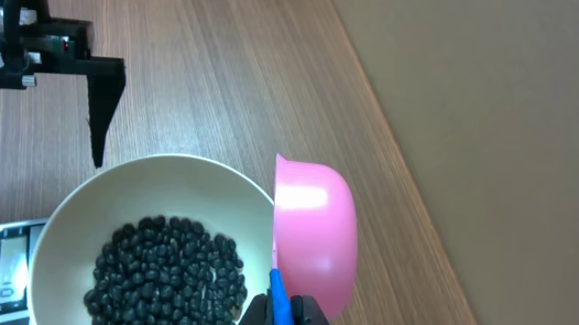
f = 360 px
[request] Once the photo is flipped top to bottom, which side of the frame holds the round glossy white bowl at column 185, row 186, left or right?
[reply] Left.
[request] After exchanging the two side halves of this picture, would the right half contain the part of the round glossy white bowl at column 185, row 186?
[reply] Yes.
